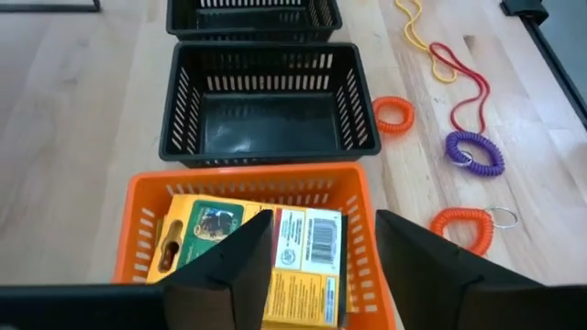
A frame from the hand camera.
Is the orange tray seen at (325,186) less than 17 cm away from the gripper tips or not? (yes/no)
Yes

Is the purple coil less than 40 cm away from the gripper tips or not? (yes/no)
Yes

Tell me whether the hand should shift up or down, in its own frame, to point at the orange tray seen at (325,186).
Down

